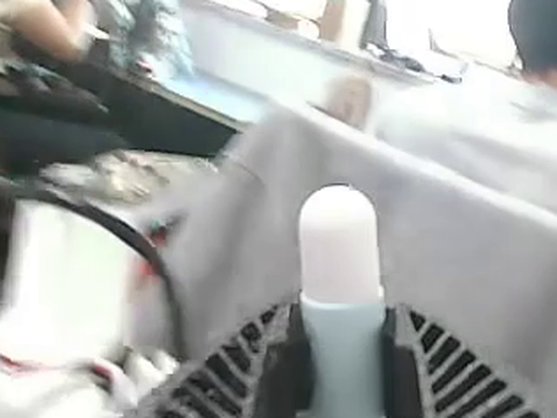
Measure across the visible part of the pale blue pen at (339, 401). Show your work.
Physical size: about 1.1 cm
Edge pixels: (312, 403), (380, 399)
Apparent size = sqrt((380 - 312)^2 + (403 - 399)^2) = 68 px
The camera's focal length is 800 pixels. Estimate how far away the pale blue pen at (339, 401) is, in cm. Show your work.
Depth = focal length * physical size / apparent size = 800 * 1.1 / 68 = 12.9 cm
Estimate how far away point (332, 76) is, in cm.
322.3
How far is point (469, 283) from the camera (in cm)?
77.9
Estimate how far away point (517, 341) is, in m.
0.759
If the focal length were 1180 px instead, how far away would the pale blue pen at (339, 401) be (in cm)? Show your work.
Depth = focal length * physical size / apparent size = 1180 * 1.1 / 68 = 19.1 cm
